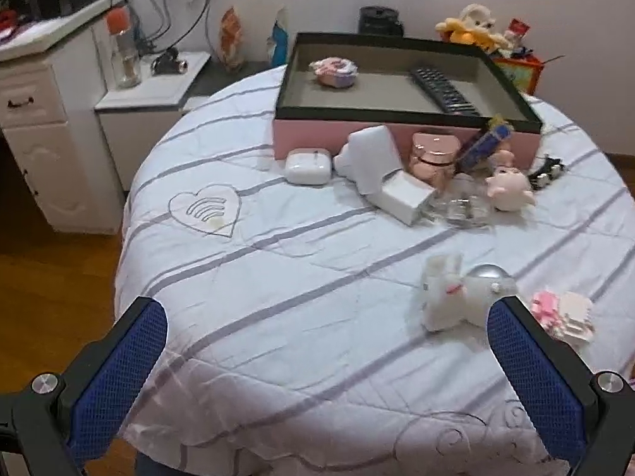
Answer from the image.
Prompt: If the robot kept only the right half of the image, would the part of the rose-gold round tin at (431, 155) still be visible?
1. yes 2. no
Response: 1

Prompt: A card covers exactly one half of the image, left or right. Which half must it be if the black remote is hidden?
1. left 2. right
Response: 2

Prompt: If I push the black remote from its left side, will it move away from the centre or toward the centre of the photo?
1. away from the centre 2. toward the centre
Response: 1

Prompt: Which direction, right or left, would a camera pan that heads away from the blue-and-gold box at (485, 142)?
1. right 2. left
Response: 2

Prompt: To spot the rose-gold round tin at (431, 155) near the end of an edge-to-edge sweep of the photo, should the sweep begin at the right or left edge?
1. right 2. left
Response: 2

